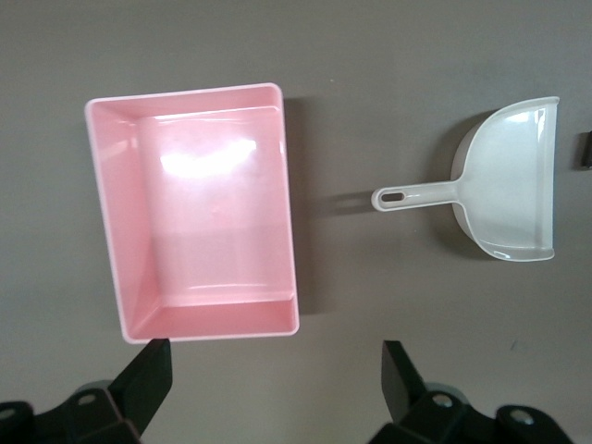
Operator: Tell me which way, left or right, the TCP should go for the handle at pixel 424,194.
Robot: Right
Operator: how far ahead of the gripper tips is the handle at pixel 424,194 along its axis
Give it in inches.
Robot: 12.5 in
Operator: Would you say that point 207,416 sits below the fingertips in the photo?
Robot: Yes
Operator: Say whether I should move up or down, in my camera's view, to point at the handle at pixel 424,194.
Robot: Up
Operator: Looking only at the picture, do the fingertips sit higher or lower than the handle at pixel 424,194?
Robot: Lower
